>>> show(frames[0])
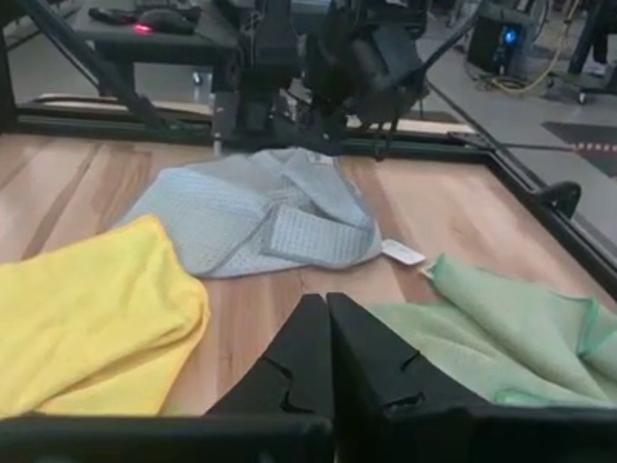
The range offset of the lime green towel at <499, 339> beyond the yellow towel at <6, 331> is 64 millimetres.
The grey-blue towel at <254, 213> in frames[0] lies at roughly 550 millimetres from the camera.
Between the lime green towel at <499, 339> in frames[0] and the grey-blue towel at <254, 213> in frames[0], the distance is 273 millimetres.
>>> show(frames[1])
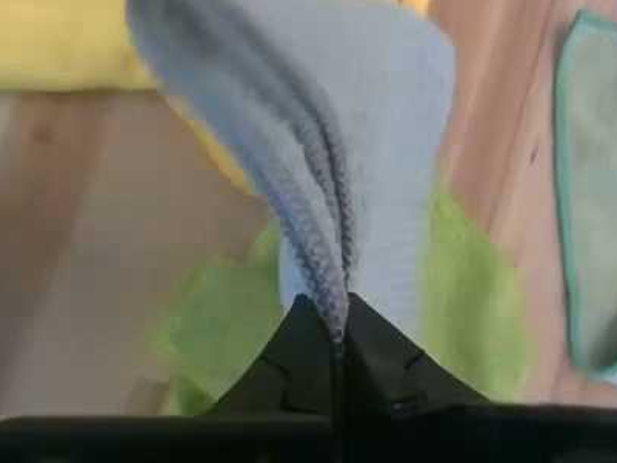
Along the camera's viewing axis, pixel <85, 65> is 215 millimetres out.
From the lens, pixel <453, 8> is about 286 millimetres away.
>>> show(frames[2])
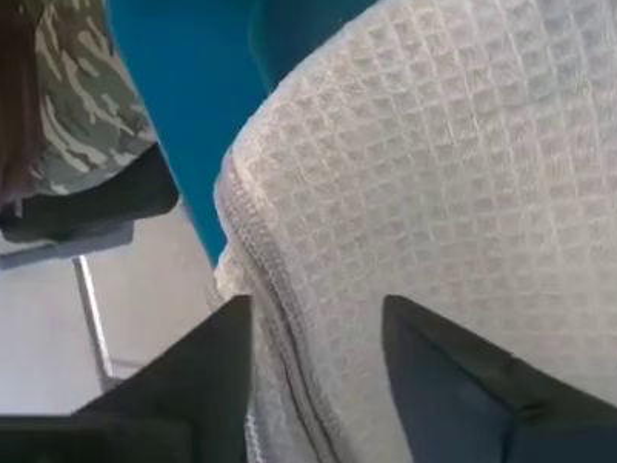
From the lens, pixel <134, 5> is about 165 millimetres away.
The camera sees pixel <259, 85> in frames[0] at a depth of 698 millimetres.
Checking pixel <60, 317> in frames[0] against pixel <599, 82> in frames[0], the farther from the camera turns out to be pixel <599, 82> in frames[0].
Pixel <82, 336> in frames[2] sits 1639 millimetres from the camera.
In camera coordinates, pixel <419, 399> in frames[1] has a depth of 63 millimetres.
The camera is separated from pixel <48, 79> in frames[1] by 211 millimetres.
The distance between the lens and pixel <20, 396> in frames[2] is 1923 millimetres.
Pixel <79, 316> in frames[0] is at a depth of 398 millimetres.
